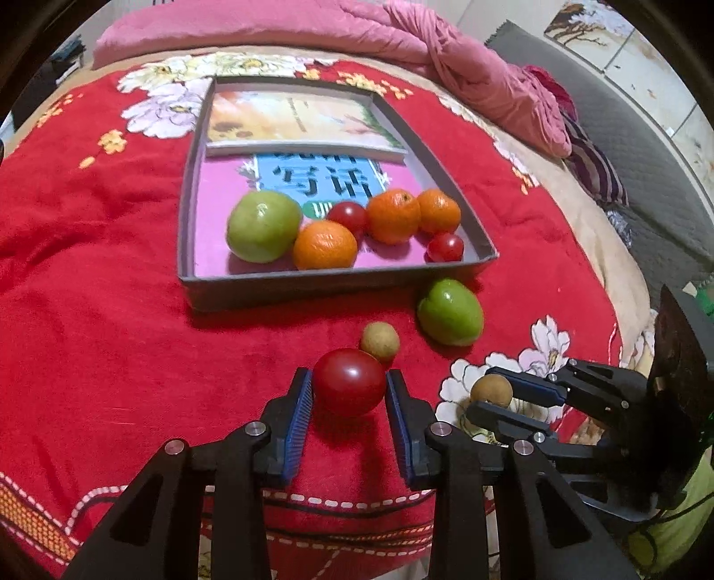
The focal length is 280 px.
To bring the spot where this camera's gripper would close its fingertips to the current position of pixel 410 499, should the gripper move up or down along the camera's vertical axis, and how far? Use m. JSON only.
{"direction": "down", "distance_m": 0.085}

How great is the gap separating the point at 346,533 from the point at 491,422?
0.106 meters

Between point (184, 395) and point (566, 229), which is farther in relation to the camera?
point (566, 229)

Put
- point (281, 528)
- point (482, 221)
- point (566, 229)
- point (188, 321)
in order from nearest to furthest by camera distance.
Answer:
point (281, 528), point (188, 321), point (482, 221), point (566, 229)

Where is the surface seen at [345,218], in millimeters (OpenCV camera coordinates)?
(-4, -57, 174)

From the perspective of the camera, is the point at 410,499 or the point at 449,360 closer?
the point at 410,499

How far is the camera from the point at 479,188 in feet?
0.987

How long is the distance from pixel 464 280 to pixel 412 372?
3.81 inches

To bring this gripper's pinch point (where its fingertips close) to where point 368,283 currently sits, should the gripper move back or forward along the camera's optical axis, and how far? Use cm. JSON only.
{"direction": "forward", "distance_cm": 3.9}

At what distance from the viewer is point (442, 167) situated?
243 mm

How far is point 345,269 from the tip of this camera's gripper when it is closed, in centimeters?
5.5

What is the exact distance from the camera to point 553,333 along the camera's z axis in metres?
0.227

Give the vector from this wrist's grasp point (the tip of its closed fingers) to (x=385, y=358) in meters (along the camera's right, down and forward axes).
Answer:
(0.020, -0.004, 0.030)

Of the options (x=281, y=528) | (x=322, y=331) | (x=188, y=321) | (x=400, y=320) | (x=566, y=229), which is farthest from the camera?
(x=566, y=229)

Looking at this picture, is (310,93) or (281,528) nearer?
(281,528)

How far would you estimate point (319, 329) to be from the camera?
0.532 feet

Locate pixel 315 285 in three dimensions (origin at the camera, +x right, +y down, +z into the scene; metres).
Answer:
(-0.020, -0.011, 0.152)

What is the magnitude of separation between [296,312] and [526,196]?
1.299ft

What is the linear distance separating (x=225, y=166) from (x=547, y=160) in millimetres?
908

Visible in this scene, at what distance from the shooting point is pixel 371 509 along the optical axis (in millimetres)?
126

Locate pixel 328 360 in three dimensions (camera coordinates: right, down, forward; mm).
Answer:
(-10, 23, 115)

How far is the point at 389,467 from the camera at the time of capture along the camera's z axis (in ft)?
0.463

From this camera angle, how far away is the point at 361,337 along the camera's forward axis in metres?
0.164

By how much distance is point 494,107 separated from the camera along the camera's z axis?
0.515m

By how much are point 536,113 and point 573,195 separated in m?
0.260

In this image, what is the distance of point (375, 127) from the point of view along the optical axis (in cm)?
28.2

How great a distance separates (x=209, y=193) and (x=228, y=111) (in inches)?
5.09
